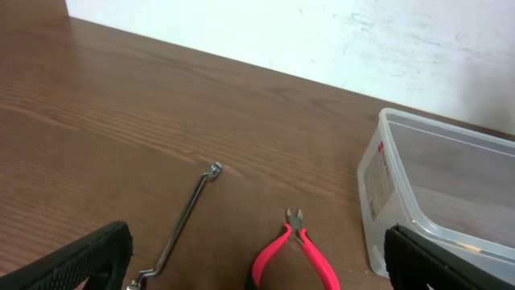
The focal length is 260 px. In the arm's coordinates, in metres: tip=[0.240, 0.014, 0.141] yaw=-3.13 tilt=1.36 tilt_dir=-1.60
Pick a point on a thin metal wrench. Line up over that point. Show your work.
Thin metal wrench: at (210, 176)
Spot straight below the gripper: below the image
Error right in the image ≈ -0.030 m
Error up in the image ≈ 0.170 m
Image right, in the arm's axes = (cos(yaw), sin(yaw)) = (cos(-3.13), sin(-3.13)) = (-1.000, -0.012)
Image up, in the arm's axes = (-sin(yaw), cos(yaw)) = (0.012, -1.000)
Move = error right * image right + error up * image up = -0.030 * (-1.000, -0.012) + 0.170 * (0.012, -1.000) = (0.032, -0.170) m
Goal = tip + move = (0.240, 0.014) + (0.032, -0.170) = (0.272, -0.156) m
Distance to move = sqrt(0.032^2 + (-0.170)^2) = 0.173 m
Already lined up (within 0.02 m)? 0.173 >= 0.02, so no
